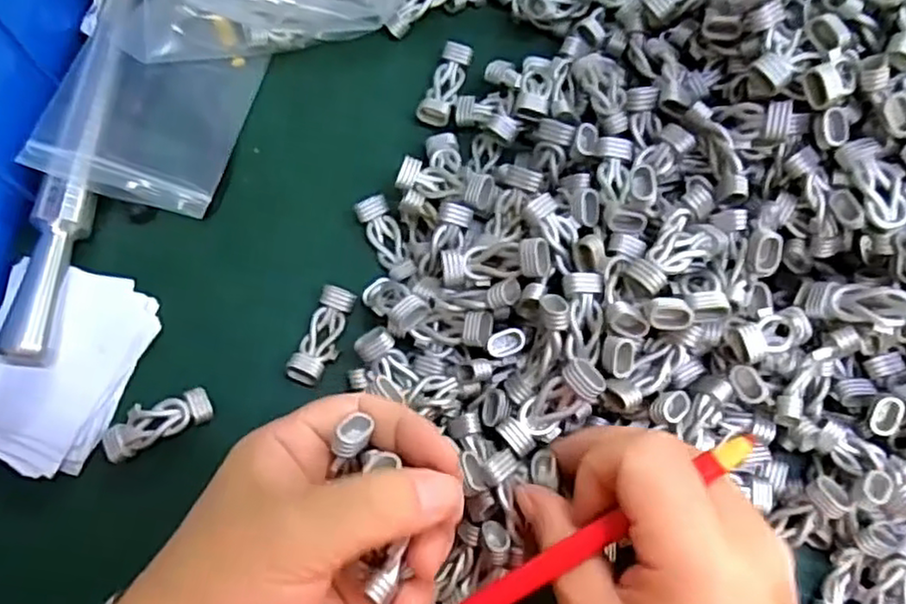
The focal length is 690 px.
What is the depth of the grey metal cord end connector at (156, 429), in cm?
29.1
